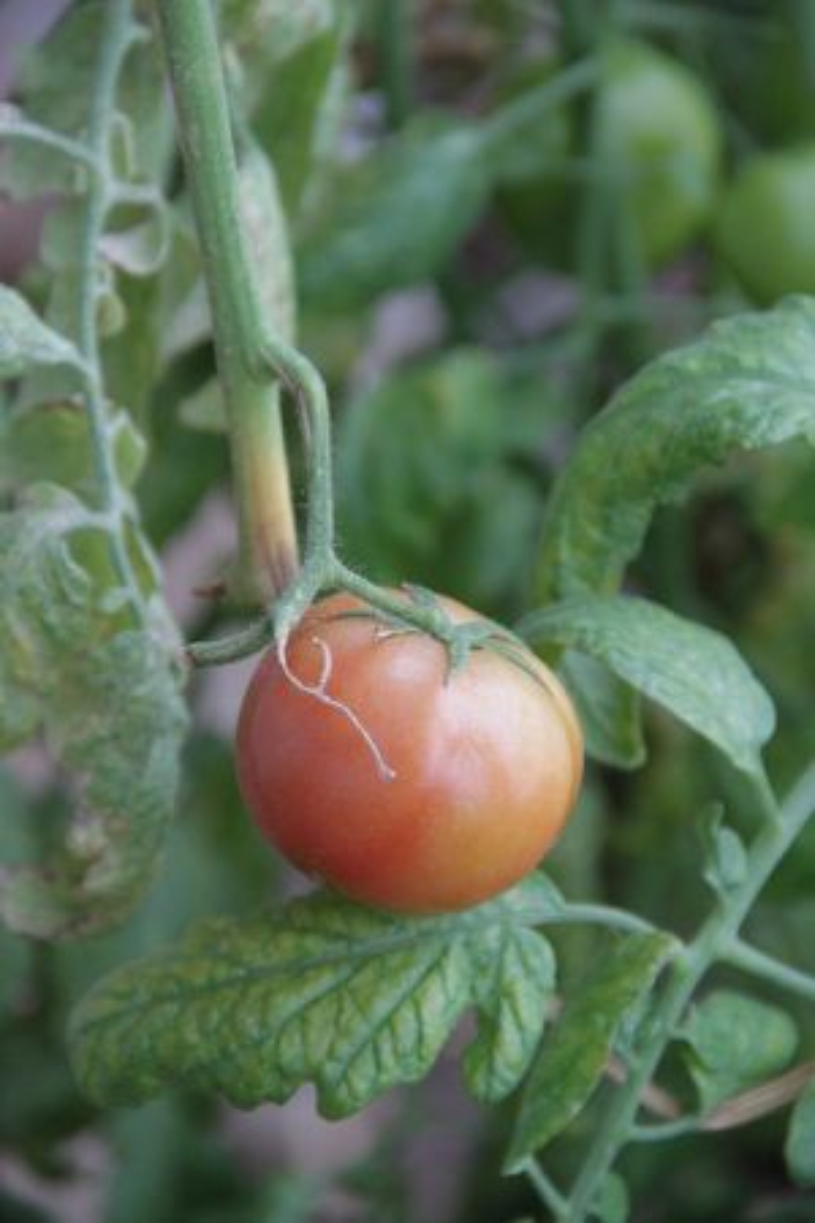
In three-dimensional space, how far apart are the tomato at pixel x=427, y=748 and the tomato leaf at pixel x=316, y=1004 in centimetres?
7.0
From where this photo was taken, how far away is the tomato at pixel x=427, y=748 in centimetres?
51.8
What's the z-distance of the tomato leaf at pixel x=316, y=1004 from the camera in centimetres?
56.4
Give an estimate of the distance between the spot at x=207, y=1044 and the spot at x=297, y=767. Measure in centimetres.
6.9
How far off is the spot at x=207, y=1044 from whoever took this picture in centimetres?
56.4
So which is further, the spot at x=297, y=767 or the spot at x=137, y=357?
spot at x=137, y=357
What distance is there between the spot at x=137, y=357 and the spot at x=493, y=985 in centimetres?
16.0
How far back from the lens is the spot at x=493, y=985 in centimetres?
57.0
